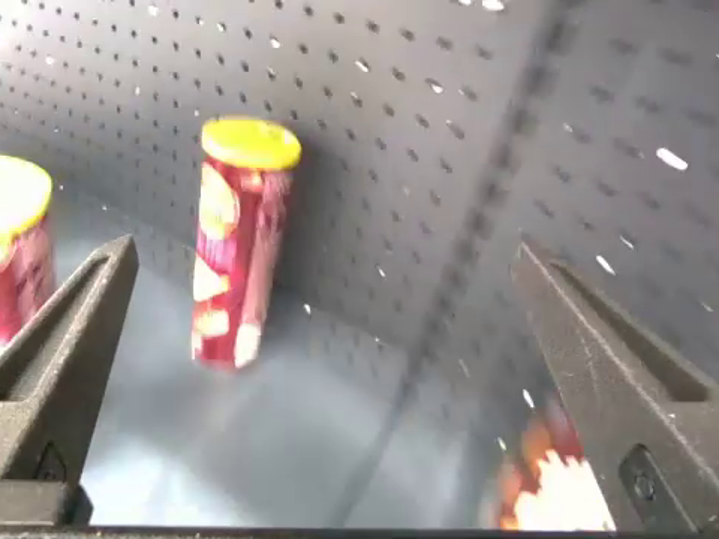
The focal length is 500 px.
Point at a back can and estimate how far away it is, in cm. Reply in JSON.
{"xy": [241, 240], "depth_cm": 35.1}
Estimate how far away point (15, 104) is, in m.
0.563
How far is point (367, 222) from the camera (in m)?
0.370
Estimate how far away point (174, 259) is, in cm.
51.8
